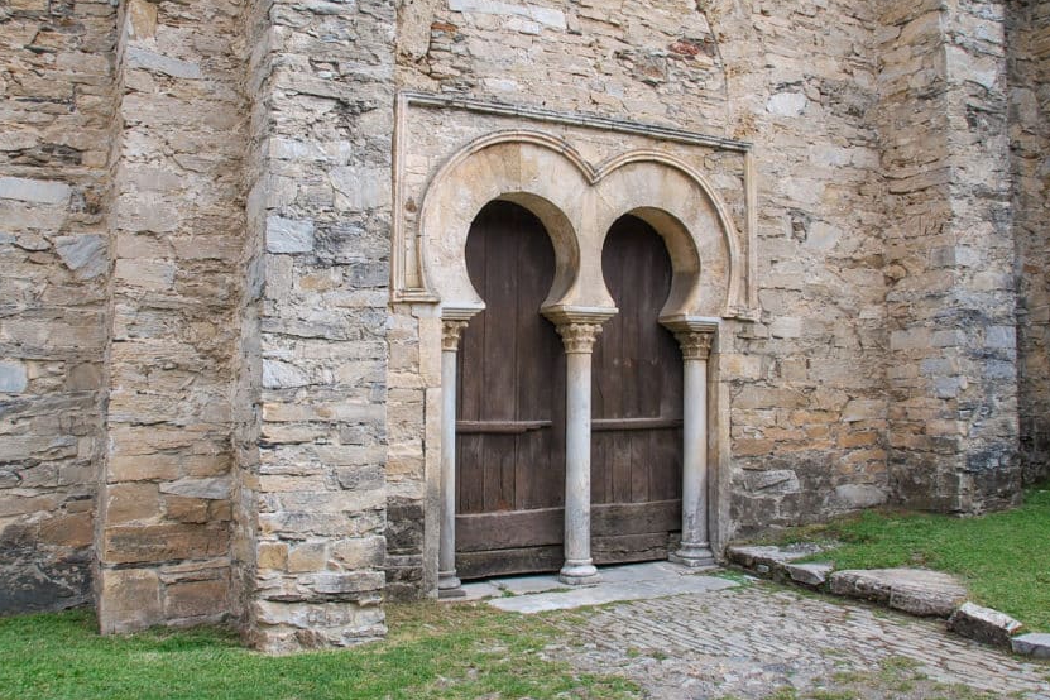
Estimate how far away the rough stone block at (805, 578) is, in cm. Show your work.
Endpoints: (784, 568), (830, 573)
Real span ~ 31.3 cm
Span in pixels = sqrt((830 - 784)**2 + (573 - 568)**2) = 46 px
Focal length ~ 970 px
Distance from the camera = focal length * real span / span in pixels = 970 * 31.3 / 46 = 660.0 cm
